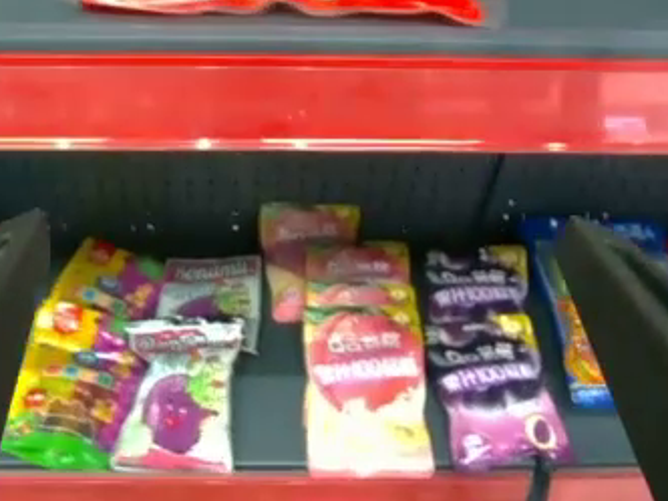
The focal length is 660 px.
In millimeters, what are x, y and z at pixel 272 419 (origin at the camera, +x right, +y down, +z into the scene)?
(-59, 159, 617)

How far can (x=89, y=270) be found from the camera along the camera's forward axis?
0.692 meters

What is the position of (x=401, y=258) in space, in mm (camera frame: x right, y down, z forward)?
(72, 10, 748)

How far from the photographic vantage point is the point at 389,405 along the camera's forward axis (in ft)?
2.034

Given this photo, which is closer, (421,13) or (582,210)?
(421,13)

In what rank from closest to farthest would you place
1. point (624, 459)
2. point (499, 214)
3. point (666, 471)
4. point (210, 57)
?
point (666, 471) → point (210, 57) → point (624, 459) → point (499, 214)

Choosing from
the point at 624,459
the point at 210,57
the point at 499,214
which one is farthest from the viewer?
the point at 499,214

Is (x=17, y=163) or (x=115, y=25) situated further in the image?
(x=17, y=163)

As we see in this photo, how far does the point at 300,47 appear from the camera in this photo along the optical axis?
0.922 ft

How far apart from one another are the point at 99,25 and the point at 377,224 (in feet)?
1.723

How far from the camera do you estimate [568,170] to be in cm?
75.7

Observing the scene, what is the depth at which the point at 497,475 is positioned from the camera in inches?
23.97

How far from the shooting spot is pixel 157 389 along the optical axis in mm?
594

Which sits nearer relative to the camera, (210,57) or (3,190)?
(210,57)

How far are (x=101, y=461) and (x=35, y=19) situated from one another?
409mm

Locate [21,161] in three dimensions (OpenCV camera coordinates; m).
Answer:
(-0.328, -0.092, 0.668)

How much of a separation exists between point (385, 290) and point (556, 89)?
1.368ft

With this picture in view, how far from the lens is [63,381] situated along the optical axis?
59.7 cm

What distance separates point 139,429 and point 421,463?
0.254m

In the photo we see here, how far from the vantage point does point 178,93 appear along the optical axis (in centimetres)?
27.7

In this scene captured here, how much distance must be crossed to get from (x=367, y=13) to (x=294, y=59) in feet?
0.156

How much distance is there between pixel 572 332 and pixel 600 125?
16.40 inches

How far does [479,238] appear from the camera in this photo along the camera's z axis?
807 mm
